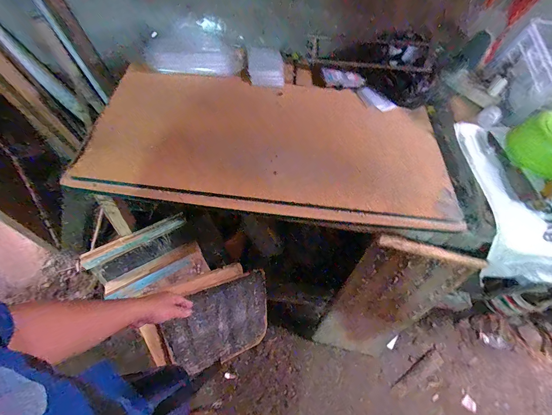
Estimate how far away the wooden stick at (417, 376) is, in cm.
133.5
